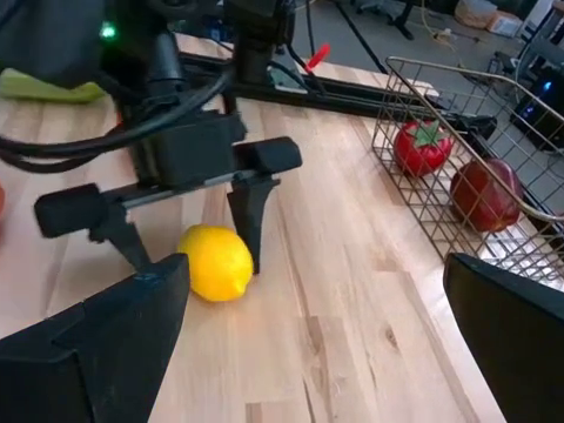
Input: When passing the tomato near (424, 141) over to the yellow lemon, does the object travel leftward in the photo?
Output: yes
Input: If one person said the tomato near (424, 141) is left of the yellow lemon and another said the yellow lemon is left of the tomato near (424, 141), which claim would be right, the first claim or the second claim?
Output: the second claim
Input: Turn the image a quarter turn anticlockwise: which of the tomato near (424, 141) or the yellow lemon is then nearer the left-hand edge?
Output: the tomato
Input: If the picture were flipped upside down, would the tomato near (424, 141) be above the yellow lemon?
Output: no
